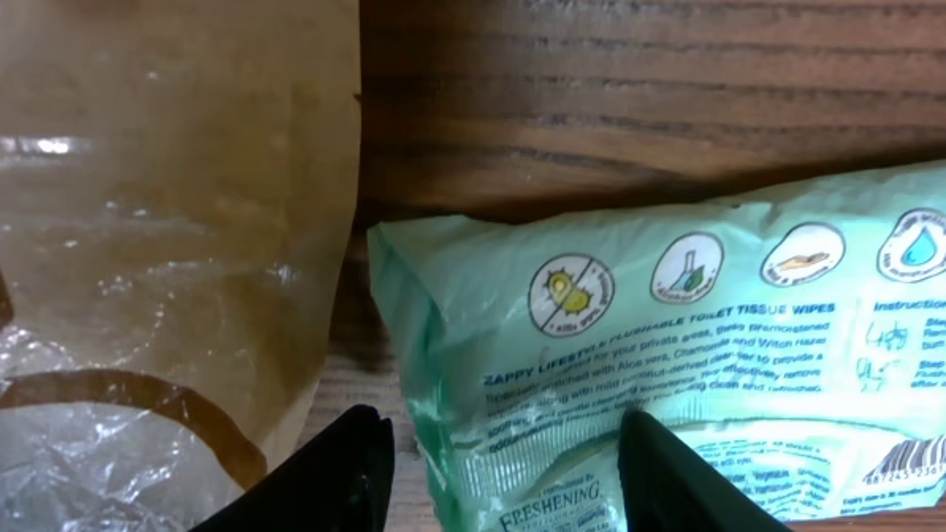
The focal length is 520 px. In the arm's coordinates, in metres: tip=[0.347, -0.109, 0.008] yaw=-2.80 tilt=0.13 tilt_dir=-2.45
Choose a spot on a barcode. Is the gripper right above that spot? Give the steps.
Barcode: at (918, 455)
Going straight down, the gripper lands at: (497, 434)
Gap right in the image ≈ 0.082 m
Gap up in the image ≈ -0.007 m
Image right, in the arm's axes = (cos(yaw), sin(yaw)) = (cos(-2.80), sin(-2.80)) = (-0.942, -0.335)
Image up, in the arm's axes = (-sin(yaw), cos(yaw)) = (0.335, -0.942)
Move = gap right × image right + gap up × image up = 0.082 × (-0.942, -0.335) + (-0.007) × (0.335, -0.942) = (-0.080, -0.021) m
Target = tip + move = (0.347, -0.109) + (-0.080, -0.021) = (0.267, -0.130) m
Distance to move = √((-0.080)² + (-0.021)²) = 0.083 m
Lined up (within 0.02 m)? 0.083 ≥ 0.02, so no
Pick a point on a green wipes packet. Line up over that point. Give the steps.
Green wipes packet: at (780, 314)
Going straight down, the gripper lands at: (497, 434)
Gap right in the image ≈ 0.045 m
Gap up in the image ≈ 0.026 m
Image right, in the arm's axes = (cos(yaw), sin(yaw)) = (cos(-2.80), sin(-2.80)) = (-0.942, -0.335)
Image up, in the arm's axes = (-sin(yaw), cos(yaw)) = (0.335, -0.942)
Move = gap right × image right + gap up × image up = 0.045 × (-0.942, -0.335) + 0.026 × (0.335, -0.942) = (-0.034, -0.040) m
Target = tip + move = (0.347, -0.109) + (-0.034, -0.040) = (0.313, -0.149) m
Distance to move = √((-0.034)² + (-0.040)²) = 0.052 m
Lined up to begin with (within 0.02 m)? 0.052 ≥ 0.02, so no
